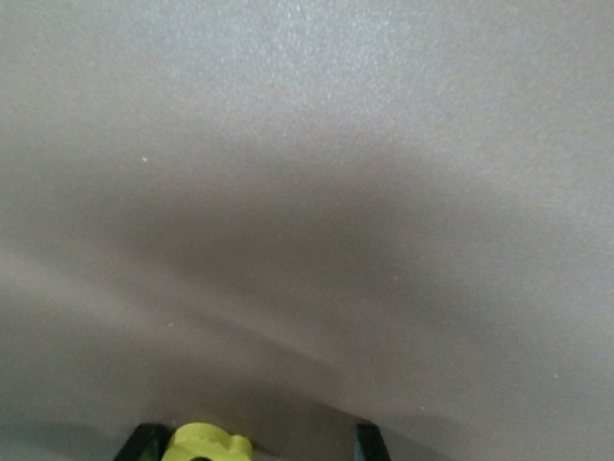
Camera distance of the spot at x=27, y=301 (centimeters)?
It's about 13.6 centimeters away.
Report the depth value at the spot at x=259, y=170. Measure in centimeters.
The camera is 13.0 centimeters from the spot at x=259, y=170.
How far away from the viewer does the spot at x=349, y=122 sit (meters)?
I'd estimate 0.129 meters.
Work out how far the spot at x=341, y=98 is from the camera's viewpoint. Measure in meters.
It's 0.127 meters away.
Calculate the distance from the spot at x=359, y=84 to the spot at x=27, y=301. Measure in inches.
Estimated: 4.3 inches.
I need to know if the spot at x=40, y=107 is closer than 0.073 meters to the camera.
no
